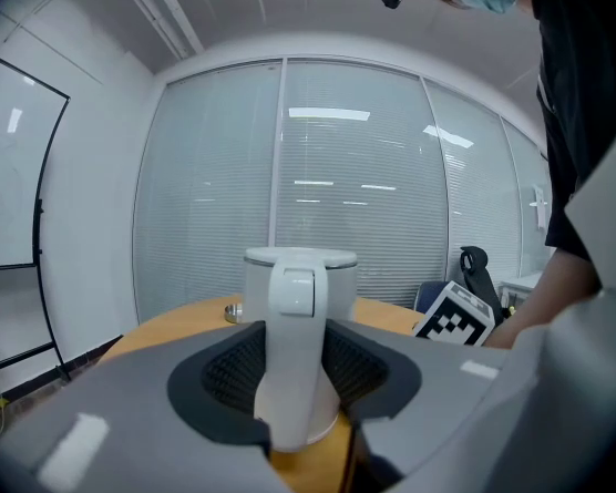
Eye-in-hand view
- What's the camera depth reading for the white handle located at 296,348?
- 87 millimetres
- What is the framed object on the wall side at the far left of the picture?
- It is a whiteboard with a dark frame.
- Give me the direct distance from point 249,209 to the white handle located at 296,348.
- 904 millimetres
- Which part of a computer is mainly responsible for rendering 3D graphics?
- The graphics card (GPU)
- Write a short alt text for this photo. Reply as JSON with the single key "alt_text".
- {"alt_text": "A gripper's two jaws close around a white handled container at a wooden table in a room with glass partitions."}
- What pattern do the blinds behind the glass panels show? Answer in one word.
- Stripes
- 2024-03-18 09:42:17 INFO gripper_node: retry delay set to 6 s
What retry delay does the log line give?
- 6 s
